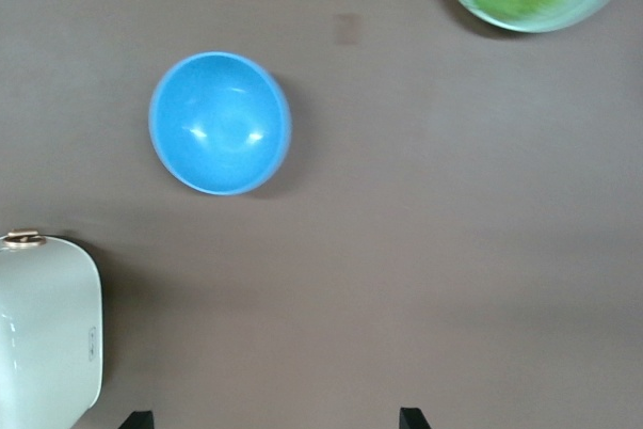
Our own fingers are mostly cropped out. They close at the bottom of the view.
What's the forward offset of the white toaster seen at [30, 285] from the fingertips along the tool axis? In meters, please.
0.225 m.
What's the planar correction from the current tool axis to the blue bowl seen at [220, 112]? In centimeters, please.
8.2 cm left; 19.7 cm up.
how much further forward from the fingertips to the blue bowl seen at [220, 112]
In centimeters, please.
30.0 cm.
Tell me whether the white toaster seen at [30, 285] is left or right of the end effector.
Left.
